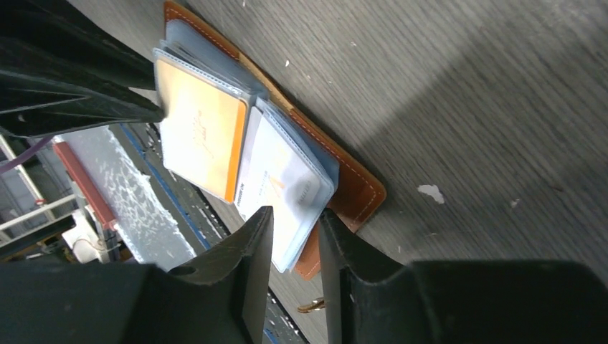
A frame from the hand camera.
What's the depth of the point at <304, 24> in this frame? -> 12.4 centimetres
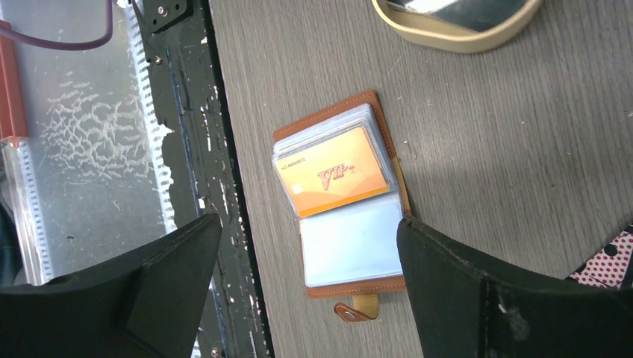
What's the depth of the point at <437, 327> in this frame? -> 10.3 centimetres
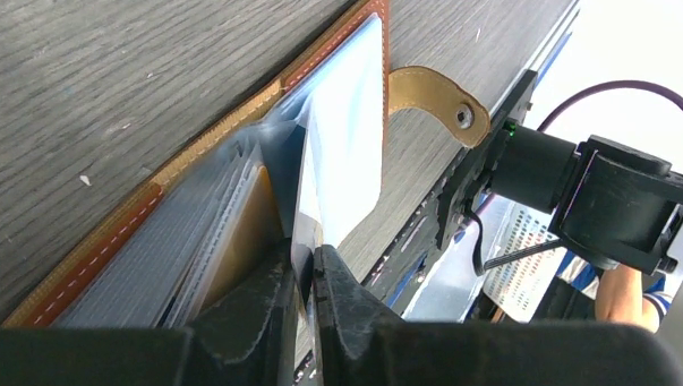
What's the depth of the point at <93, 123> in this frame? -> 9.0 centimetres
